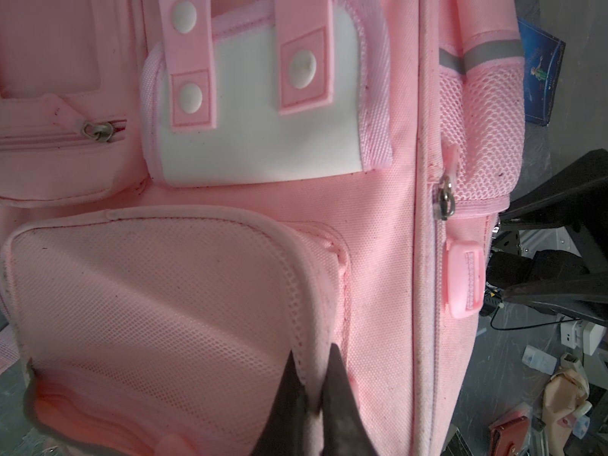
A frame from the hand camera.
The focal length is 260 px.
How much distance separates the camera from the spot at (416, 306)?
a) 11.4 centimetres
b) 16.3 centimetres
a
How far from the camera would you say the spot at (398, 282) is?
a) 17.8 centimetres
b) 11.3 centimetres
b
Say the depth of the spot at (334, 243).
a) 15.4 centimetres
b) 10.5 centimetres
b
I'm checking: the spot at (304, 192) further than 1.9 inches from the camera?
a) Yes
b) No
a
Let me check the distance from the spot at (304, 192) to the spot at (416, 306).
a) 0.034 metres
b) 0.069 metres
b
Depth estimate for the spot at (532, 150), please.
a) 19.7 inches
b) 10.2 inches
a
